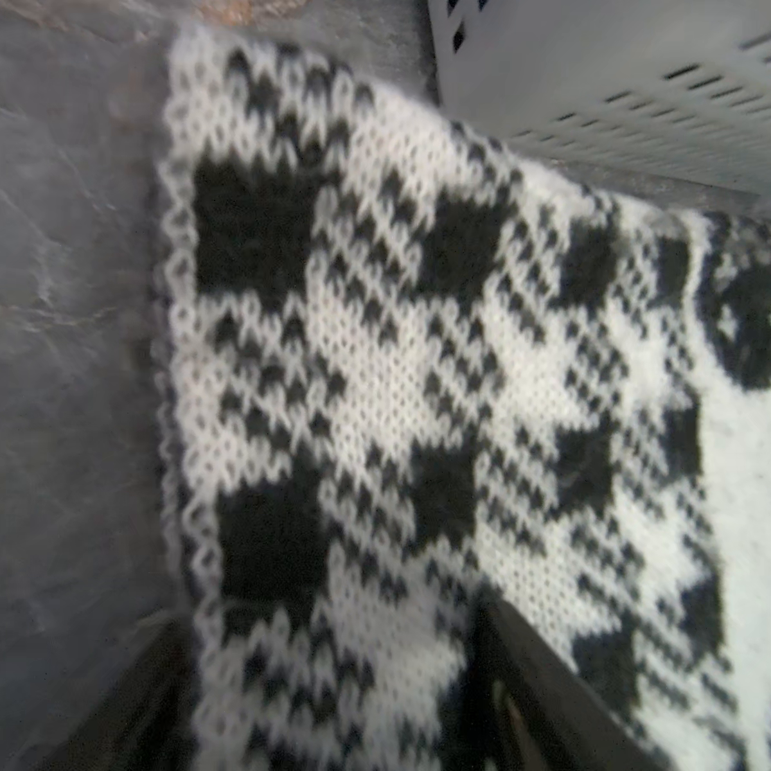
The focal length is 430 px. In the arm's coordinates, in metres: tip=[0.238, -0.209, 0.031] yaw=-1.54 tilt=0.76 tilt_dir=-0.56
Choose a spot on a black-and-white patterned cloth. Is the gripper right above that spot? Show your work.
Black-and-white patterned cloth: pixel (504, 378)
Spot straight below the gripper: (337, 623)
Gap right in the image ~ 0.031 m
Gap up in the image ~ 0.050 m
Image right, in the arm's axes = (cos(yaw), sin(yaw)) = (cos(-1.54), sin(-1.54)) = (0.031, -1.000)
Image up, in the arm's axes = (-sin(yaw), cos(yaw)) = (1.000, 0.031)
Move = gap right * image right + gap up * image up = 0.031 * (0.031, -1.000) + 0.050 * (1.000, 0.031) = (0.051, -0.029) m
Goal = tip + move = (0.238, -0.209) + (0.051, -0.029) = (0.289, -0.238) m
Distance to move = sqrt(0.051**2 + (-0.029)**2) = 0.059 m
Lined up (within 0.02 m)? 0.059 >= 0.02, so no
